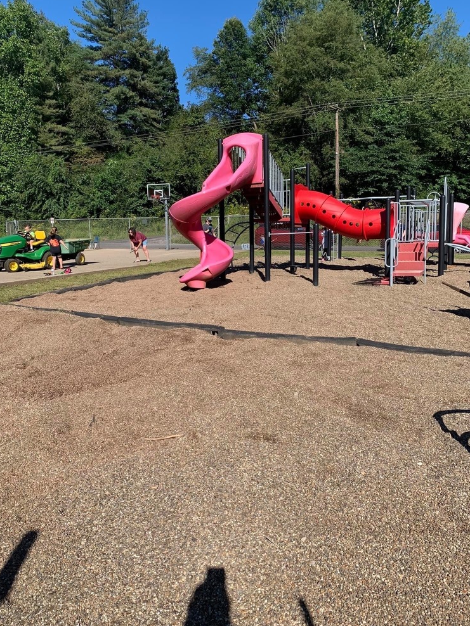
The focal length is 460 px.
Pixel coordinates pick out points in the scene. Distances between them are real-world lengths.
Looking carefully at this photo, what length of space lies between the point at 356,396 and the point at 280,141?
42029 mm

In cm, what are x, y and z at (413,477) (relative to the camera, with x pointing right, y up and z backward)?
(110, -102, -286)

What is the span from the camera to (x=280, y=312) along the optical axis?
774cm

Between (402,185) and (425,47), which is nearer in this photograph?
(402,185)

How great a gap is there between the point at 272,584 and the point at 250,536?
1.08 ft

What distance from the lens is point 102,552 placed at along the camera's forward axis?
2279mm

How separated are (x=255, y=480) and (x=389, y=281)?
884cm

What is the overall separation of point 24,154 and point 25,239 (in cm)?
3275

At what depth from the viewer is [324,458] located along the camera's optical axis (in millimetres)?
3088

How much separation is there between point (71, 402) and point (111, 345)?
1.74m

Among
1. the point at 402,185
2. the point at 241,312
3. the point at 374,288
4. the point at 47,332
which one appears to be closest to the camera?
the point at 47,332

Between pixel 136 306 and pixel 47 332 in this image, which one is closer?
pixel 47 332

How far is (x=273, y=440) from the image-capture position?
11.0ft

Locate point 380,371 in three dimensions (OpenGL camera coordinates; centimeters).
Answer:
(149, -60, -473)

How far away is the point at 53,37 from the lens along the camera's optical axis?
51.2 metres

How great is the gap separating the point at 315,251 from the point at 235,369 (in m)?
5.97

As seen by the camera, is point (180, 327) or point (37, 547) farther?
point (180, 327)

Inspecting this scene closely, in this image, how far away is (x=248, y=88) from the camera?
2027 inches

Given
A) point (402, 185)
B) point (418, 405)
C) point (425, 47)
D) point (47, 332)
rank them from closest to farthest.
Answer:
point (418, 405) < point (47, 332) < point (402, 185) < point (425, 47)

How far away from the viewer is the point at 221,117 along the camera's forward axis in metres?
52.3

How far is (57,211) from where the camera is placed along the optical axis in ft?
138

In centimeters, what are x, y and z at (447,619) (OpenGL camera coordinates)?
(84, -122, -183)

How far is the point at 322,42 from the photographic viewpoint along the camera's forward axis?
3989cm
